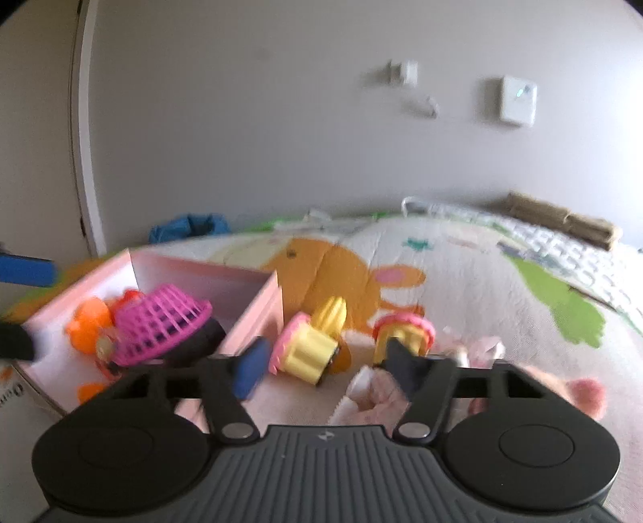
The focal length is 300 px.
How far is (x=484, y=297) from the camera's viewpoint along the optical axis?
0.988 ft

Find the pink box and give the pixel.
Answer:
(257, 282)

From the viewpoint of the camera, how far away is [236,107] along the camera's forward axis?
0.94 meters

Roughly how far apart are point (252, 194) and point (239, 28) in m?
0.67

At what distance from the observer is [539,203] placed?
71.7 centimetres

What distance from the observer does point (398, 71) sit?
79.4 centimetres

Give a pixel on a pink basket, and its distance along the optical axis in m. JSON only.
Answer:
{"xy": [161, 326], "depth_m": 0.154}

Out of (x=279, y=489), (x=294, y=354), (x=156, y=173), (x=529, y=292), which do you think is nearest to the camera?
(x=279, y=489)

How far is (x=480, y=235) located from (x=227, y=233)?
2.922ft

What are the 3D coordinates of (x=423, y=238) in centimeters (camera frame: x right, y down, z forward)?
(14.4, -4.9, 42.6)

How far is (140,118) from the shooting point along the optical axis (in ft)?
3.29

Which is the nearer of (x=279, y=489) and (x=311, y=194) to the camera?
(x=279, y=489)

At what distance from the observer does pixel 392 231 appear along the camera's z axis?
46.7 cm

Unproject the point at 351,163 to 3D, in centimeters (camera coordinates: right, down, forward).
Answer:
(8.5, -36.8, 96.8)

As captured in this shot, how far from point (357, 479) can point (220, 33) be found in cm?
126.8

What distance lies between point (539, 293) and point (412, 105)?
30.81 inches

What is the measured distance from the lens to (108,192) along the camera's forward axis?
3.935ft

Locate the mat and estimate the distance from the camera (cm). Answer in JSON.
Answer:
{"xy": [502, 290], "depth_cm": 30.8}

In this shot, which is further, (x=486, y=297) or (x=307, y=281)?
(x=307, y=281)

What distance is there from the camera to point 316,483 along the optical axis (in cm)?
4.0
